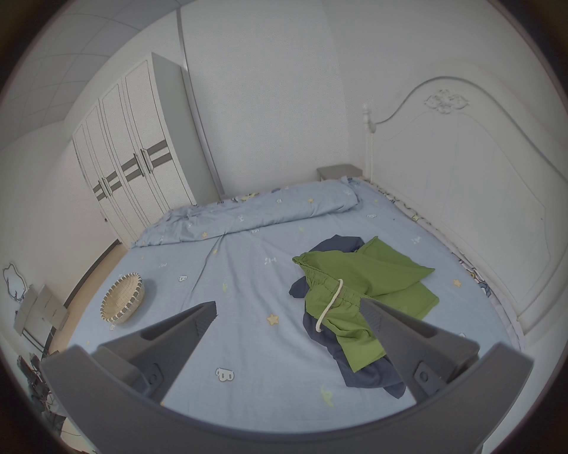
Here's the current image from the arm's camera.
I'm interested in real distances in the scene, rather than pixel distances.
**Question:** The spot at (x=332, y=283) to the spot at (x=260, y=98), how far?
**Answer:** Roughly 172.3 cm.

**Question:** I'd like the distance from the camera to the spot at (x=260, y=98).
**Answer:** Roughly 125.3 cm.

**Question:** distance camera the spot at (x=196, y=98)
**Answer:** Roughly 117.6 cm.

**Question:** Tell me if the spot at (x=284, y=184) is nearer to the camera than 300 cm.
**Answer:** Yes.

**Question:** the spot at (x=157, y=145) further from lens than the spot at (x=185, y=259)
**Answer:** Yes.

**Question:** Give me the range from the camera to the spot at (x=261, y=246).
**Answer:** Roughly 67.9 cm.

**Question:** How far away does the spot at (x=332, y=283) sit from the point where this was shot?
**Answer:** Roughly 35.2 cm.

